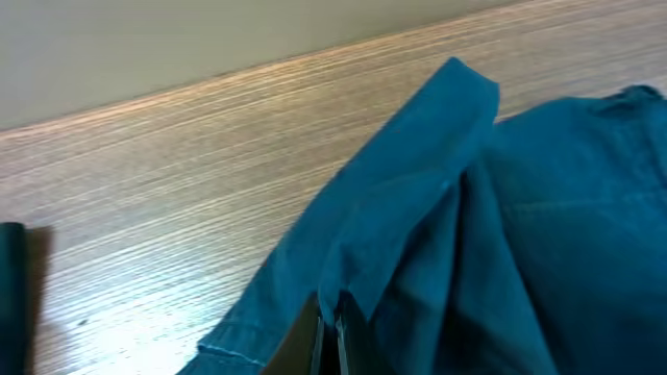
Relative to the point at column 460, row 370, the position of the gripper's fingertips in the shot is higher.
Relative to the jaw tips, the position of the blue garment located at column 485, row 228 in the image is higher.
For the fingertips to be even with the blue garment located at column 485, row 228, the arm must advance 9.5 cm.
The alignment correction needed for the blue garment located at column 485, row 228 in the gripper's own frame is 8.8 cm to the right and 3.5 cm down.
